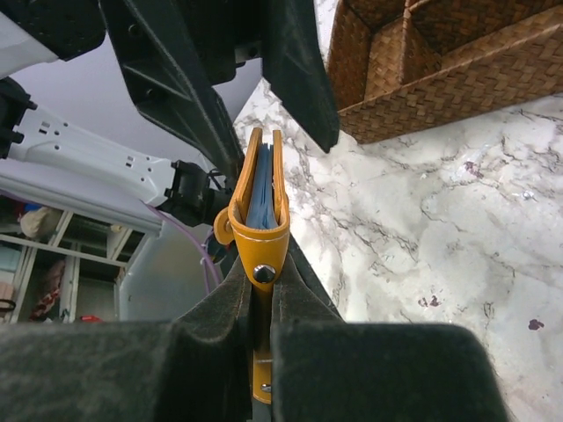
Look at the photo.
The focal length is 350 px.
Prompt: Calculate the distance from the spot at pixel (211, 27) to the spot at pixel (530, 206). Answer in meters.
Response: Approximately 0.280 m

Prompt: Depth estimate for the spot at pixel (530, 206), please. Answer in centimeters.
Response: Approximately 28.4 cm

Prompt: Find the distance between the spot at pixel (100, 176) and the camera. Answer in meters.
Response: Approximately 0.464 m

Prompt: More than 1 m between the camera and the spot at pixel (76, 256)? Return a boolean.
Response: True

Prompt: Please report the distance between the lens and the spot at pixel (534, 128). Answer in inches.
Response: Approximately 11.8 in

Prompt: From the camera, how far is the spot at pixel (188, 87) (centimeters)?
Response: Approximately 13.3 cm

